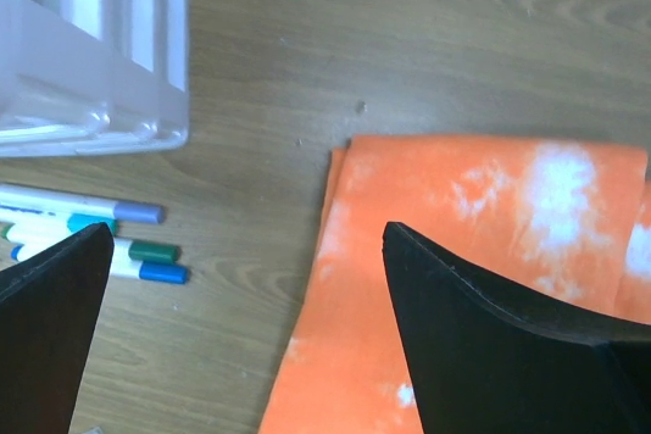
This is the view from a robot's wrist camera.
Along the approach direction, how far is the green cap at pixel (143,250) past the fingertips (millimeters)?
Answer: ~85 mm
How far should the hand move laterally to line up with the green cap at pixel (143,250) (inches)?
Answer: left by 2.9 in
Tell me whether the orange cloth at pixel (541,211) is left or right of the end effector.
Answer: right
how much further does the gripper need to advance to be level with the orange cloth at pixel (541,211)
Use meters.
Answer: ~0.074 m
